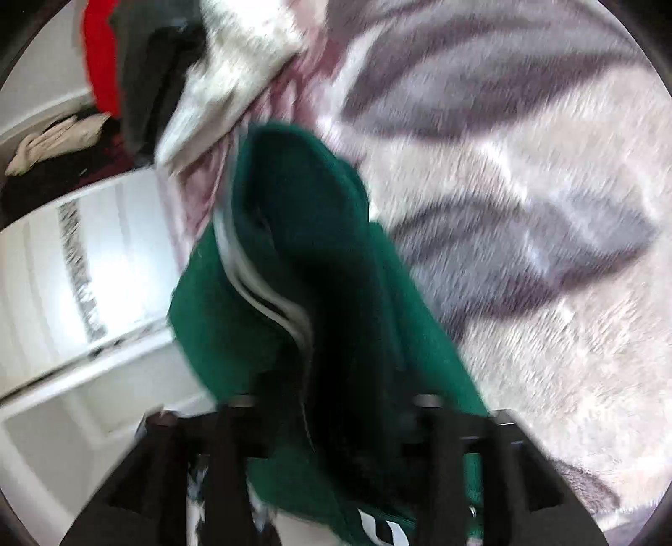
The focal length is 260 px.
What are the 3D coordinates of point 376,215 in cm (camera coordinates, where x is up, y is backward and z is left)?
(3.5, -12.9, -2.2)

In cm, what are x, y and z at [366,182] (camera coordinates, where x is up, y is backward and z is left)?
(5.2, -12.8, -1.7)

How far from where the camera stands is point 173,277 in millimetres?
1306

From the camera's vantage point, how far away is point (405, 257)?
0.125 m

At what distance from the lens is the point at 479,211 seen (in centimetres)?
9.0

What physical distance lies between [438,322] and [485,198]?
6.6 cm

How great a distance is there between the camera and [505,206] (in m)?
0.081

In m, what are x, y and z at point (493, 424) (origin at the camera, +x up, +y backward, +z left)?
(-0.048, -0.065, -0.053)

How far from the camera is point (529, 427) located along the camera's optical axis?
91 millimetres

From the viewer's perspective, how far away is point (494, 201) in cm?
8.4

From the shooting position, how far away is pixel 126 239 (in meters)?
1.104

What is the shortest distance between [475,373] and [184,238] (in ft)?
2.036

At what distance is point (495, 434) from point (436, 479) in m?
0.030

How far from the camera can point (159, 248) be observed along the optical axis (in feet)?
4.067

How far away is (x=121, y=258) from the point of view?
3.585 ft
